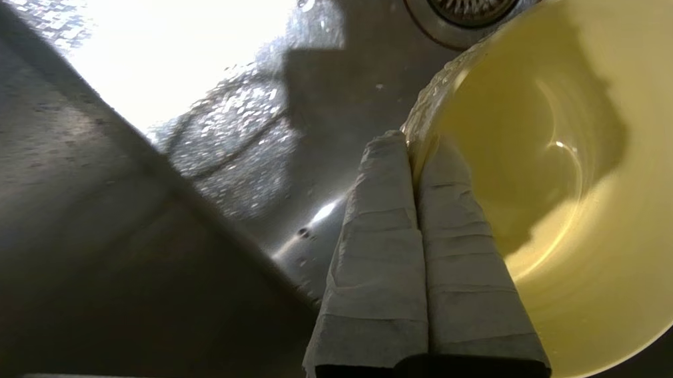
<question>Camera-to-spot at (350,164) range?</question>
<answer>About 36.2 cm.</answer>
<question>closer one? the spot at (329,244) / the spot at (124,64)</question>
<answer>The spot at (124,64).</answer>
<question>Depth to the spot at (166,72), please.</question>
<answer>About 31.0 cm.</answer>
<question>What distance separates the spot at (317,257) from the camera?</question>
<answer>About 37.8 cm.</answer>
<question>Need to know the nearer one: the spot at (560,241) or the spot at (223,185).</question>
<answer>The spot at (560,241).</answer>
<question>How far does the spot at (329,244) sit from the spot at (317,257)?</question>
<answer>About 1.6 cm.</answer>
